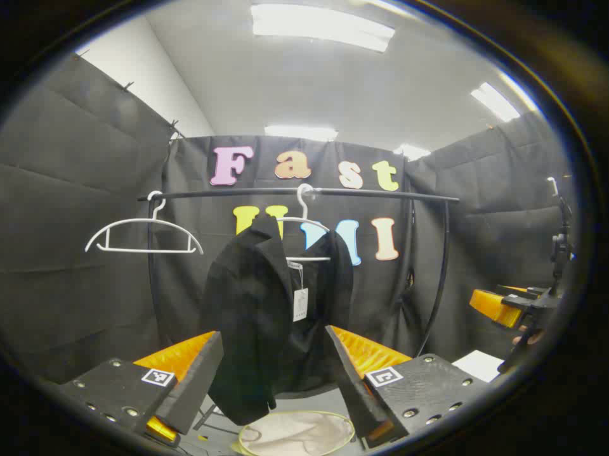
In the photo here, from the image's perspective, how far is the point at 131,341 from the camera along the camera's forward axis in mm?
584

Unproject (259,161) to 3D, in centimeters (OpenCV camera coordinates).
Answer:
(-27.6, -48.5, 119.4)

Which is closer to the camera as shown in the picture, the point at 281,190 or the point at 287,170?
the point at 281,190

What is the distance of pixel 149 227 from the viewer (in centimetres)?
48.0

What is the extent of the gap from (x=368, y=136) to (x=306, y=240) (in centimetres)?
227.2

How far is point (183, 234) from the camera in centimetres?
103.7

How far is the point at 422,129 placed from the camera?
2.083m

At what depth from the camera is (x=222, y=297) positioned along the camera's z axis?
329 mm

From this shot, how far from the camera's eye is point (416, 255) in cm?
119.6

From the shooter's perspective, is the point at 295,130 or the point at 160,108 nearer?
the point at 160,108

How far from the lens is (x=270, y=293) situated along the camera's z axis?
0.361m

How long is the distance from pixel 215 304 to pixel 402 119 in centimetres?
282.0

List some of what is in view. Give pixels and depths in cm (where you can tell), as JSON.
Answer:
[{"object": "empty white hanger", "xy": [144, 237]}, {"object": "beige hamper", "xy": [298, 434]}, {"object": "black jacket", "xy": [260, 316], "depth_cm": 35.7}, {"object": "black rail", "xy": [313, 190], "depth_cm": 47.7}]

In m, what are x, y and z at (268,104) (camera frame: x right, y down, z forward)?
(-0.379, -1.727, 2.024)

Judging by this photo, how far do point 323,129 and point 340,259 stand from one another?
8.501 feet

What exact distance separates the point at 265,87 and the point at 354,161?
150.8 centimetres

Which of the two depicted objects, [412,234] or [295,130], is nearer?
[412,234]

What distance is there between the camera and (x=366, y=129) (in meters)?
2.380
